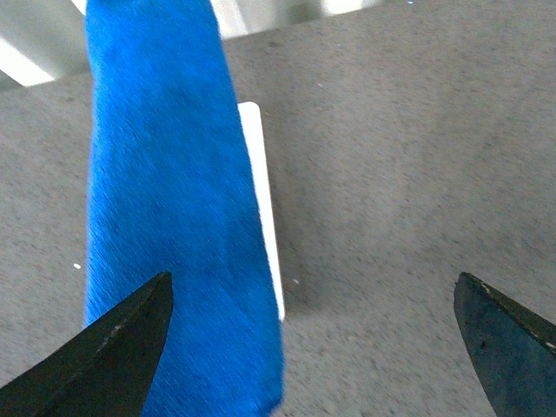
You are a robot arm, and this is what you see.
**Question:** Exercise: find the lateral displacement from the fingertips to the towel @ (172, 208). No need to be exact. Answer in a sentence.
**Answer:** The sideways correction needed to align the end effector with the towel @ (172, 208) is 6 cm left.

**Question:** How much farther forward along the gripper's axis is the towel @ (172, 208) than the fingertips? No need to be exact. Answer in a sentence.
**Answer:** The fingertips would draw level with the towel @ (172, 208) after a forward move of 8 cm.

